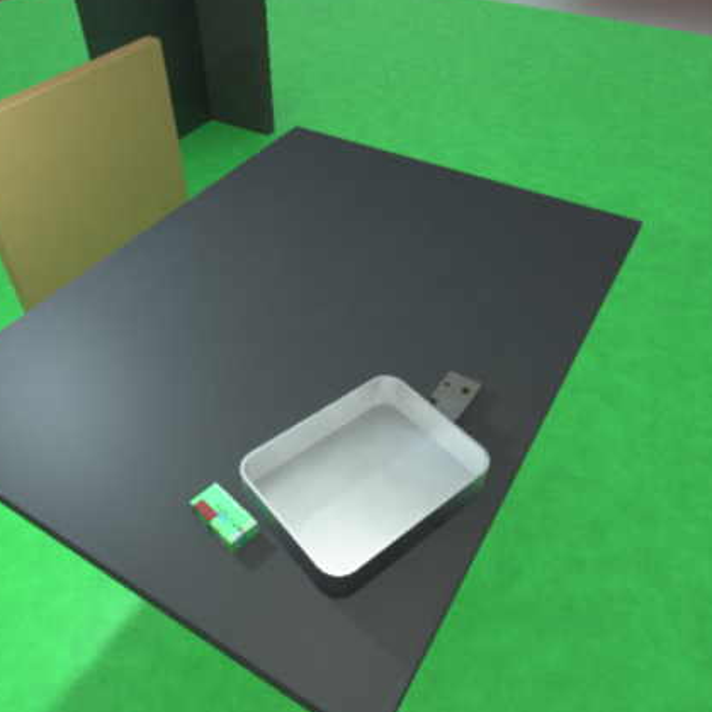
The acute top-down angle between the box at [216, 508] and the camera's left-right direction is 44 deg.
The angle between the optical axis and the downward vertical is 46 deg.
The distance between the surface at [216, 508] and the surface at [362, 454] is 21.2 centimeters.
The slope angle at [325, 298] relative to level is 0 deg.
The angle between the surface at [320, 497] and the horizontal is 0 deg.
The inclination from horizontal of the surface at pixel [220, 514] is 1 deg.
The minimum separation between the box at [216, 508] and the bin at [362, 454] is 1.1 centimeters.
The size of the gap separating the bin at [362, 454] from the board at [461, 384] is 4.2 centimeters.
